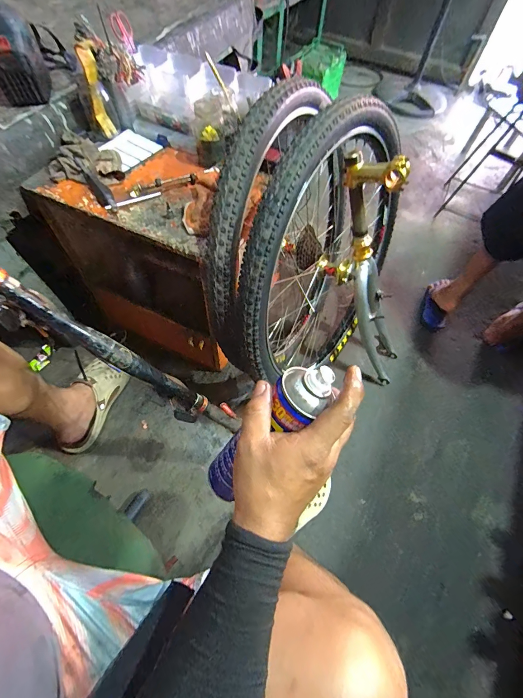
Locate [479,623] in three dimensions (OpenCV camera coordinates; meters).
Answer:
(0.484, 0.611, 0.715)

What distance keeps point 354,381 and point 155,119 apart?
783 millimetres

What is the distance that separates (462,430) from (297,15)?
242.9 cm

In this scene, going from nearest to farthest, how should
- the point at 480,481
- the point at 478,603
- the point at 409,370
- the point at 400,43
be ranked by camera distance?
the point at 478,603 < the point at 480,481 < the point at 409,370 < the point at 400,43

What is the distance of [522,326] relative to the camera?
1.032m

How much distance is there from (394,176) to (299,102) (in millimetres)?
222

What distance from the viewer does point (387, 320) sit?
3.541 feet

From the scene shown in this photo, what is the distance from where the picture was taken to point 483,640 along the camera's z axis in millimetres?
697

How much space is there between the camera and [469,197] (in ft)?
4.766

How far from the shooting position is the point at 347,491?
85.6 cm

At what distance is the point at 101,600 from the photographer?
0.352 metres

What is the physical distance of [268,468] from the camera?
0.280 meters

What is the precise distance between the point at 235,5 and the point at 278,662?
1.583 m

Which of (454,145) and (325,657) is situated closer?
(325,657)

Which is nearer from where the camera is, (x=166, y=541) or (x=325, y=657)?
(x=325, y=657)

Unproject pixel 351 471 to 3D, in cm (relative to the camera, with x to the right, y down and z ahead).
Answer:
(25.0, 34.0, 89.0)

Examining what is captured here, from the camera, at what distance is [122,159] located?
69.9cm

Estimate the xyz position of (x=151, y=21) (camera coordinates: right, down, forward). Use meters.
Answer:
(-0.313, -0.929, 0.914)

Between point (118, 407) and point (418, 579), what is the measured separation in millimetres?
893

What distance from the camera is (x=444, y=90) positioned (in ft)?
6.379

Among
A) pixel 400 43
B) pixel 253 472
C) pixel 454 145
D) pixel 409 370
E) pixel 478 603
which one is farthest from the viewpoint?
pixel 400 43

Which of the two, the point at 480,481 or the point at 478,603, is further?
the point at 480,481

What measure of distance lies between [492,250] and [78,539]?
121.0 cm
